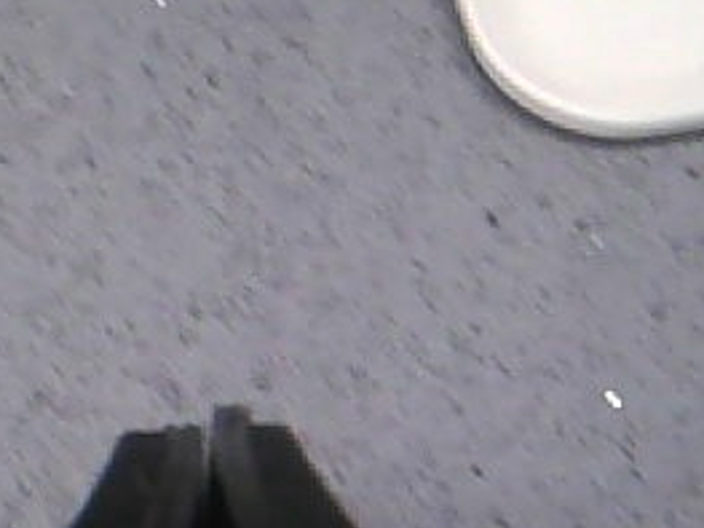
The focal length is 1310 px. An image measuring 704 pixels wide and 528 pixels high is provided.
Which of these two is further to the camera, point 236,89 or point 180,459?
point 236,89

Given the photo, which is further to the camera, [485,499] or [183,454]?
[485,499]

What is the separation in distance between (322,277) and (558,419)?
2.30 inches

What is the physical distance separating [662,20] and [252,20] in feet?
0.336

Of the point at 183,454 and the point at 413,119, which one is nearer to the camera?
the point at 183,454

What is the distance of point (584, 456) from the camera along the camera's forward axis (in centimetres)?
28.2

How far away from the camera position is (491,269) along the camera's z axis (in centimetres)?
30.1

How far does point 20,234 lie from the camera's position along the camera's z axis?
0.293 m

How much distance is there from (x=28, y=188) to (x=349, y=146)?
0.076 meters

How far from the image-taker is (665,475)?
282 mm

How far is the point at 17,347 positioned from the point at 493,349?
104 millimetres

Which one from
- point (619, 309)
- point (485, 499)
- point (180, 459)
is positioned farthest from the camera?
point (619, 309)

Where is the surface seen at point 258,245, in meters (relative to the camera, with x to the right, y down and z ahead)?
(-0.021, -0.004, 0.298)

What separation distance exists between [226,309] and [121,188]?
3.9 centimetres

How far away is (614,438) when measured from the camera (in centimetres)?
28.5

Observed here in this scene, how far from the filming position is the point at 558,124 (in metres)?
0.321

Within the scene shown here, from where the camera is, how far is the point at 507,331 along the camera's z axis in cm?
29.4

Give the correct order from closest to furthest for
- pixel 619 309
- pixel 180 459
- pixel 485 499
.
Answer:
pixel 180 459, pixel 485 499, pixel 619 309

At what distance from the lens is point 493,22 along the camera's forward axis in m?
0.324

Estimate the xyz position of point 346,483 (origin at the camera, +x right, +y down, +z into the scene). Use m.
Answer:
(-0.001, 0.045, 0.274)

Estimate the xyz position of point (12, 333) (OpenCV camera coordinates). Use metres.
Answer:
(-0.074, 0.015, 0.281)

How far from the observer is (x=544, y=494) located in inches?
10.93

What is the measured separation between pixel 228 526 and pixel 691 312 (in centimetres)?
21.8
